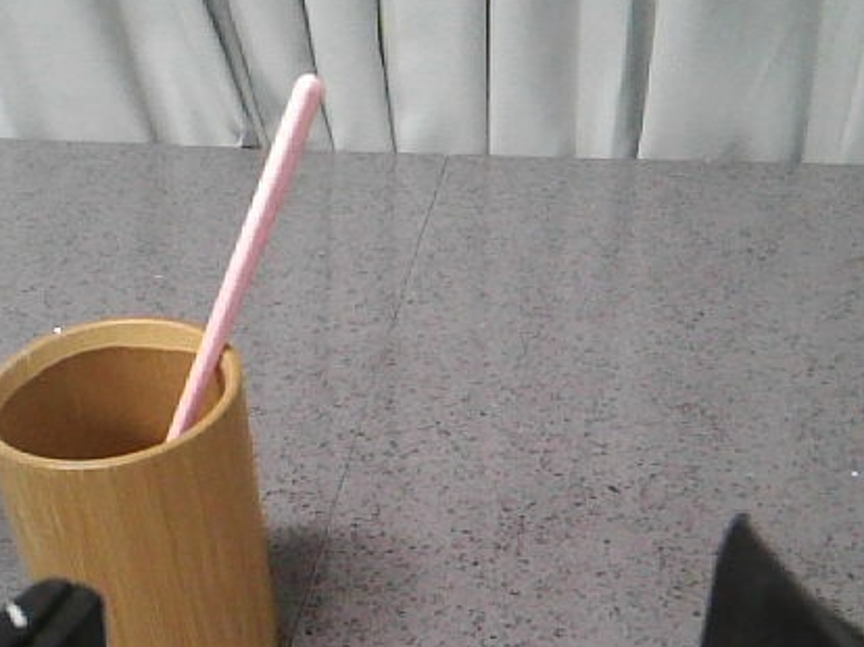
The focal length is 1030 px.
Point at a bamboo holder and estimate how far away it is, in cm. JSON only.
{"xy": [140, 518], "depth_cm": 30.6}
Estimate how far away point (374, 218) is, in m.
0.693
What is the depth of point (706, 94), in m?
0.716
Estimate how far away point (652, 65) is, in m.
0.714
